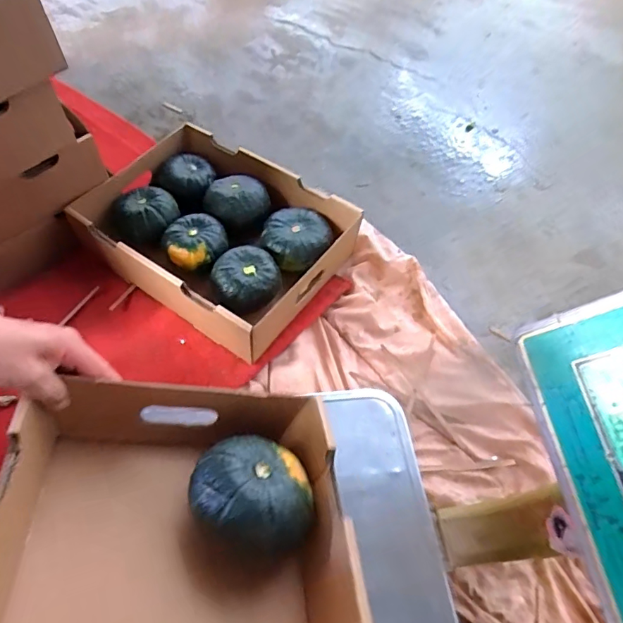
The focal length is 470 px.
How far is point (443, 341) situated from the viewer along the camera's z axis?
66.8 centimetres

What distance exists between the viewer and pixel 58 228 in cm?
63.9

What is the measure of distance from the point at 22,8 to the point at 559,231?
78.6 centimetres

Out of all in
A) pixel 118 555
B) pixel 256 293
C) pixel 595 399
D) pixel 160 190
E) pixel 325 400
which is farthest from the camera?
pixel 160 190

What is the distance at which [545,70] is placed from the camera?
3.344 ft

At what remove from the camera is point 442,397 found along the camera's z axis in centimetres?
62.4

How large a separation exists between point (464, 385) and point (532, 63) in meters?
0.745

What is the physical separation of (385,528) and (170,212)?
0.511m

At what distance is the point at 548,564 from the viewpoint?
21.17 inches

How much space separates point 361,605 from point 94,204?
2.008 feet

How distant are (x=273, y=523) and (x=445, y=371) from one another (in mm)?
365

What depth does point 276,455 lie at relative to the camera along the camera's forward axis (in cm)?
38.4

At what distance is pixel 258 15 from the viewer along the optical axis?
1054mm

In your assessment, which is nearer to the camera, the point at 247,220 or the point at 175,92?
the point at 247,220

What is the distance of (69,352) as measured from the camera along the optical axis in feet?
1.203

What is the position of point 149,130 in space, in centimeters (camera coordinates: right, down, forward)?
(-31.6, -34.8, 87.9)

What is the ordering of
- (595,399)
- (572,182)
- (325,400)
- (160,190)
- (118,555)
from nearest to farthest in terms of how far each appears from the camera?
(595,399) → (118,555) → (325,400) → (160,190) → (572,182)

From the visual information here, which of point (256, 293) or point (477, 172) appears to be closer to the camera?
point (256, 293)

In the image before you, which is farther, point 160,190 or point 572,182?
point 572,182

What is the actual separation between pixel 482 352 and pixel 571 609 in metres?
0.297

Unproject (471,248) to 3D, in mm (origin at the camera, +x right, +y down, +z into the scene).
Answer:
(241, -96, 782)

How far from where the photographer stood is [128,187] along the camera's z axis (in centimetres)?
69.0

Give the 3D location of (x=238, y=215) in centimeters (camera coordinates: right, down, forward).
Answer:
(-11.1, -13.9, 68.0)
